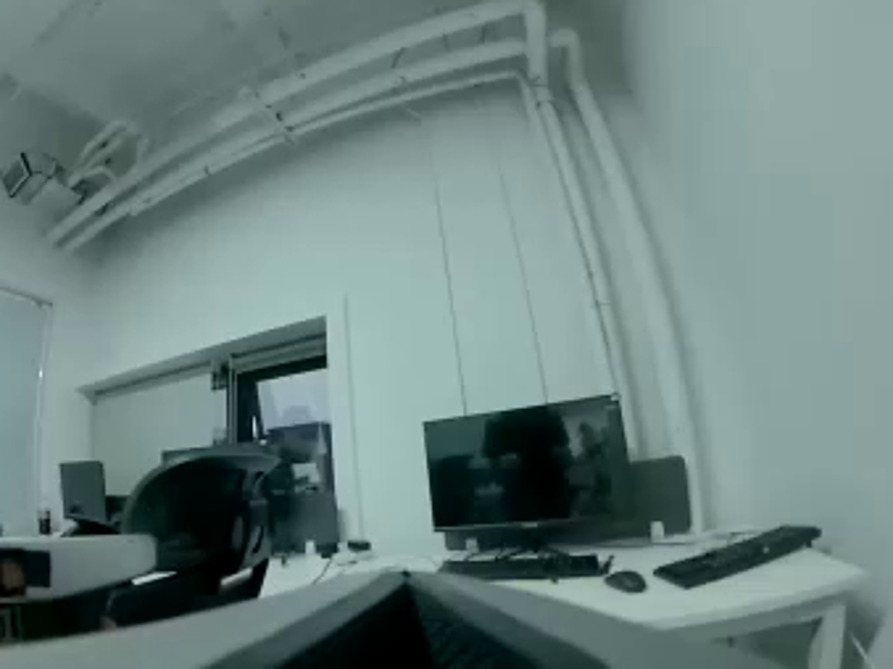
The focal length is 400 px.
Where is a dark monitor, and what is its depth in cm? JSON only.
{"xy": [522, 467], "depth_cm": 117.3}
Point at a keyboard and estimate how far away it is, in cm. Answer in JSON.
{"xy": [757, 551], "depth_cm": 69.4}
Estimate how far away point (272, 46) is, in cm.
182.7
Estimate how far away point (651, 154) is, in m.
1.418
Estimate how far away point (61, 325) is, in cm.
219.0
